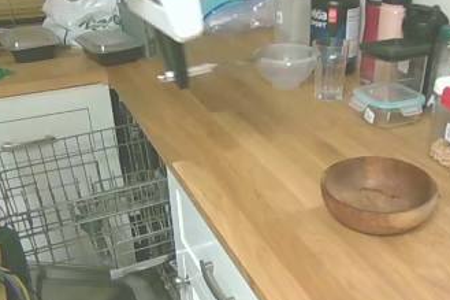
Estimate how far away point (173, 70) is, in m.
0.802
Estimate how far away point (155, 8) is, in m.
0.722
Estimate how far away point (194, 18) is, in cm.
69.1
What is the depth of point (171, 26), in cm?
69.2
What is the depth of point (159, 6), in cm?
70.3
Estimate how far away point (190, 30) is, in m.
0.697
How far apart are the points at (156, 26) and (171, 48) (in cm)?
3.8
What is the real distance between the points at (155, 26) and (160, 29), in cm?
2.2
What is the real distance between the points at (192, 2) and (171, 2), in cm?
2.8
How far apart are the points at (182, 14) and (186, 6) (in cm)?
1.2
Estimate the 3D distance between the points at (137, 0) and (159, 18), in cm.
8.1
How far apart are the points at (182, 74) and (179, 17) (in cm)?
14.5
